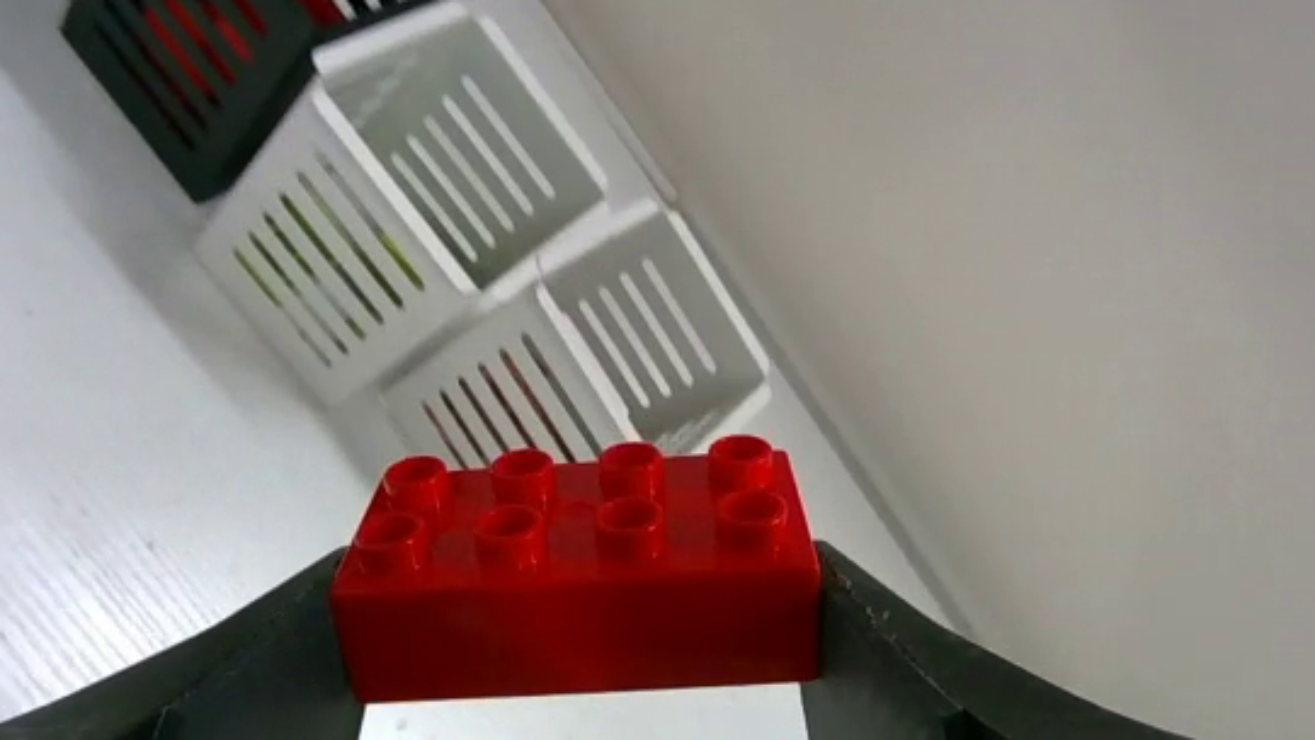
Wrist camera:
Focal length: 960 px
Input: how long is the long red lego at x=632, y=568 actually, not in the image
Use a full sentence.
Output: Lengthwise, the long red lego at x=632, y=568 comes in at around 64 mm.
